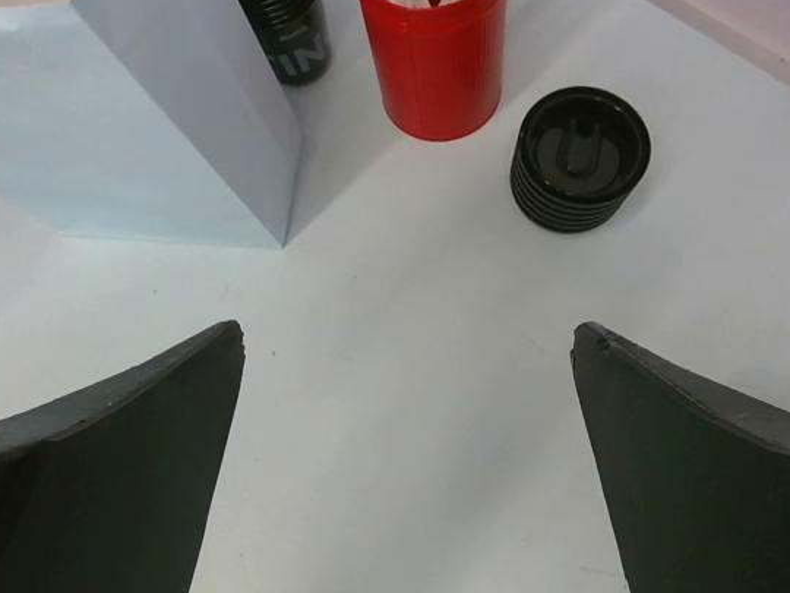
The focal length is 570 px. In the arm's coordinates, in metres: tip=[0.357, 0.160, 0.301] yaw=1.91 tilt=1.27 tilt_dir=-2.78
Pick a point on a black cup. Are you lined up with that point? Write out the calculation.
Black cup: pixel (294, 46)
Spot straight below the gripper: (448, 440)
Error right in the image: about -0.112 m
Error up in the image: about 0.305 m
Image right, in the arm's axes = (cos(yaw), sin(yaw)) = (cos(1.91), sin(1.91)) = (-0.333, 0.943)
Image up, in the arm's axes = (-sin(yaw), cos(yaw)) = (-0.943, -0.333)
Move = error right * image right + error up * image up = -0.112 * (-0.333, 0.943) + 0.305 * (-0.943, -0.333) = (-0.250, -0.207) m
Target = tip + move = (0.357, 0.160) + (-0.250, -0.207) = (0.107, -0.047) m
Distance to move = sqrt((-0.250)^2 + (-0.207)^2) = 0.325 m
Lined up (within 0.02 m)? 0.325 >= 0.02, so no
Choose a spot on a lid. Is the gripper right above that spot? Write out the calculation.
Lid: pixel (584, 142)
Spot straight below the gripper: (448, 440)
Error right in the image: about 0.107 m
Error up in the image: about 0.196 m
Image right, in the arm's axes = (cos(yaw), sin(yaw)) = (cos(1.91), sin(1.91)) = (-0.333, 0.943)
Image up, in the arm's axes = (-sin(yaw), cos(yaw)) = (-0.943, -0.333)
Move = error right * image right + error up * image up = 0.107 * (-0.333, 0.943) + 0.196 * (-0.943, -0.333) = (-0.220, 0.036) m
Target = tip + move = (0.357, 0.160) + (-0.220, 0.036) = (0.137, 0.196) m
Distance to move = sqrt((-0.220)^2 + 0.036^2) = 0.223 m
Lined up (within 0.02 m)? 0.223 >= 0.02, so no
